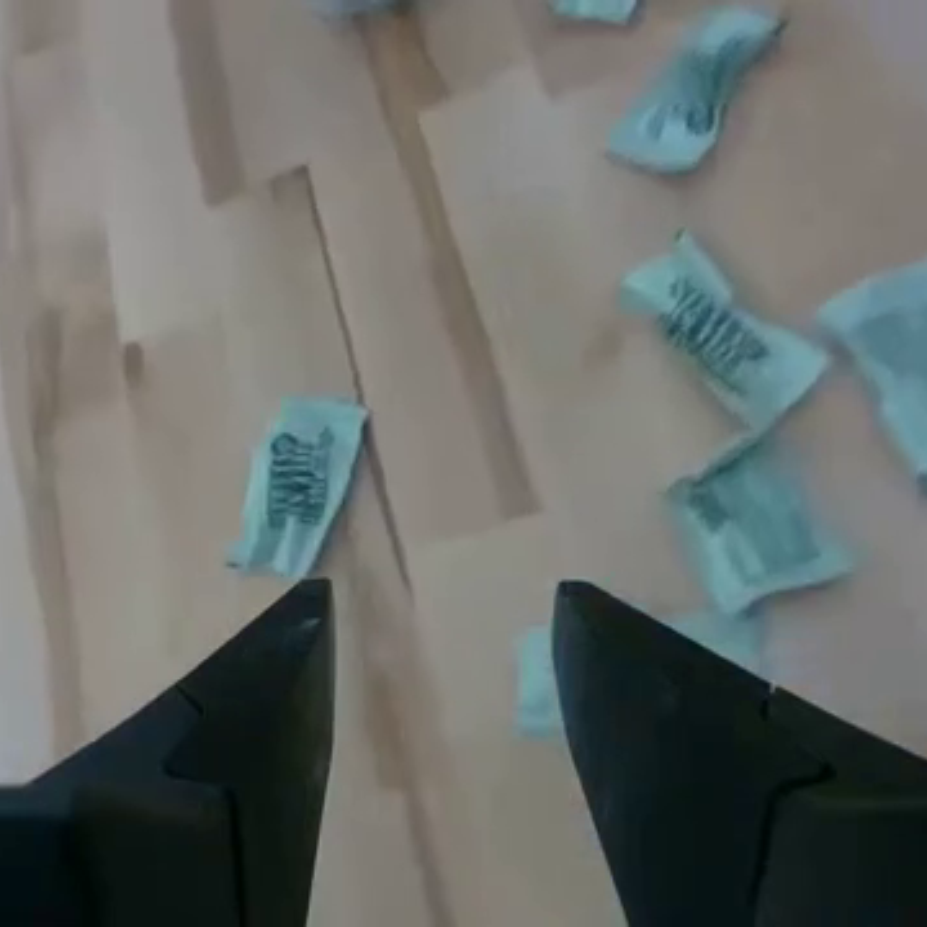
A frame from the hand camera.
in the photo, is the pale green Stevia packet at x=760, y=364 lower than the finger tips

No.

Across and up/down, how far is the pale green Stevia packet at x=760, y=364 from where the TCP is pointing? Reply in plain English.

That's 9.6 cm to the right and 0.5 cm up.

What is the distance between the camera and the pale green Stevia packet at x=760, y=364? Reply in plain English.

It's about 22.7 cm away.

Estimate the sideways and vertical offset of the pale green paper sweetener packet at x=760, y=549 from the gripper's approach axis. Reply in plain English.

To center the pale green paper sweetener packet at x=760, y=549 on the tool axis, the gripper moves 9.0 cm to the right and 3.7 cm down.

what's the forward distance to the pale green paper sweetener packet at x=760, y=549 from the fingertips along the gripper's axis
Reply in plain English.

9.9 cm from the fingertips.

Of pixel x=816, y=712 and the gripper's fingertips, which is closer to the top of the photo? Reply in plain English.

The gripper's fingertips are nearer the top of the photo than pixel x=816, y=712.

